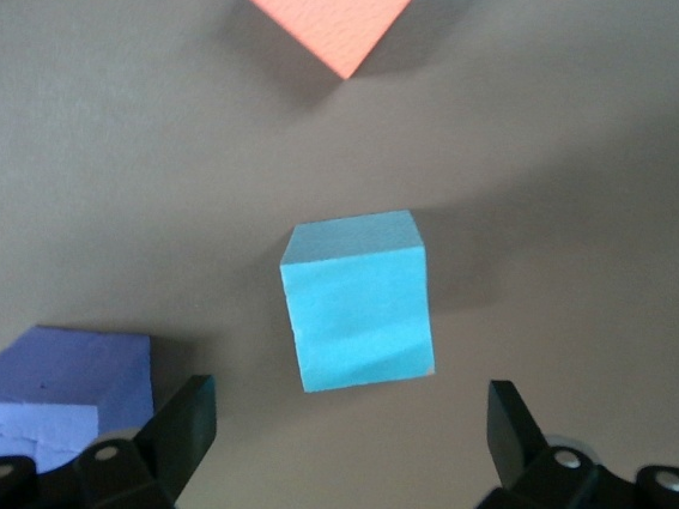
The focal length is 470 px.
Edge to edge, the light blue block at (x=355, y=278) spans 6 centimeters.
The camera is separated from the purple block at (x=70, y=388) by 21 centimeters.
